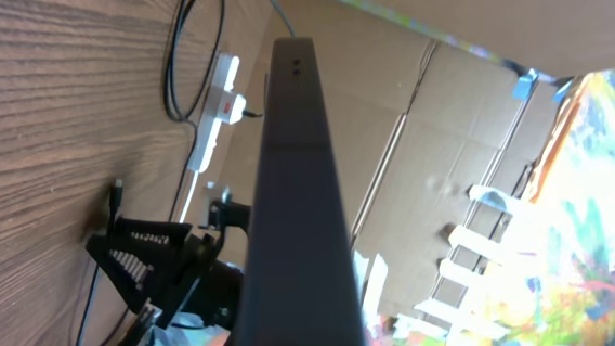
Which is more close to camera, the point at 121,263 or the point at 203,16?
the point at 121,263
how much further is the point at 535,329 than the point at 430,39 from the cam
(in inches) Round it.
8 inches
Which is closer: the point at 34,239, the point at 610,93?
the point at 34,239
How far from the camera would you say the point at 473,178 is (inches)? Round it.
42 inches
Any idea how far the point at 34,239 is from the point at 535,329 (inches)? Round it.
56 inches
